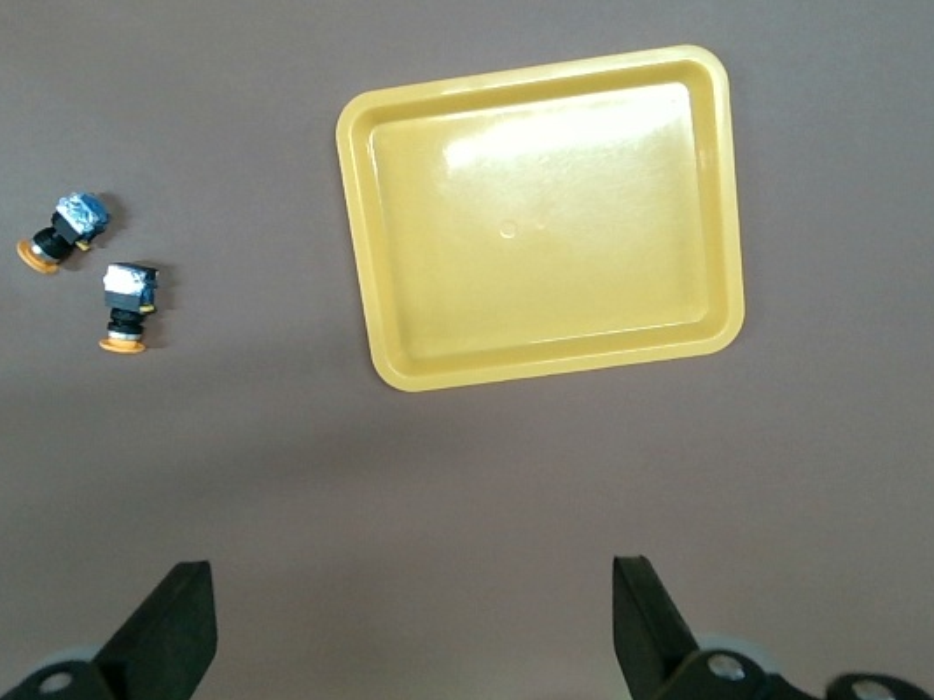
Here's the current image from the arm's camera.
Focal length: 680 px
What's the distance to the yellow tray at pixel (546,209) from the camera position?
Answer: About 0.613 meters
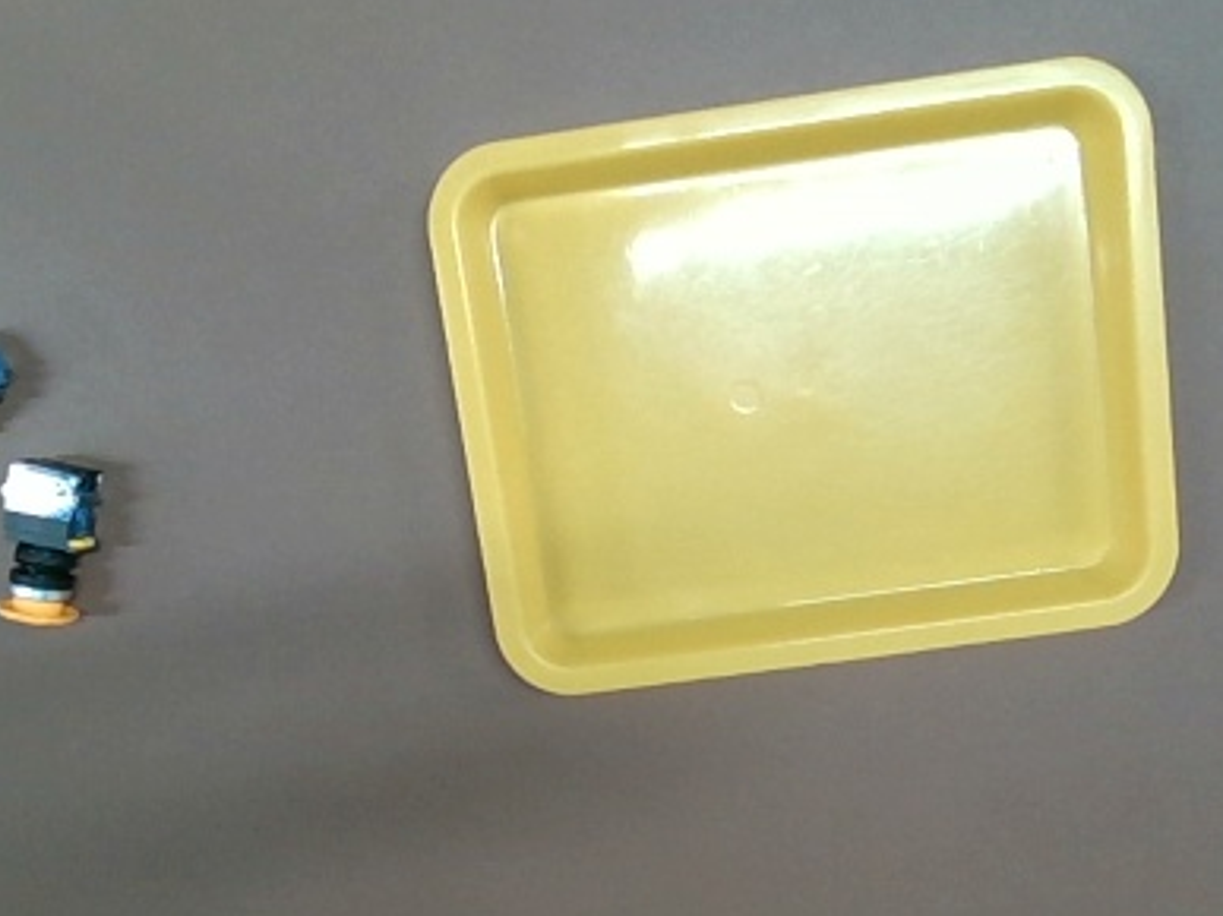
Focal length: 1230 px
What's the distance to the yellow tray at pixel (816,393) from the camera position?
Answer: About 0.605 meters
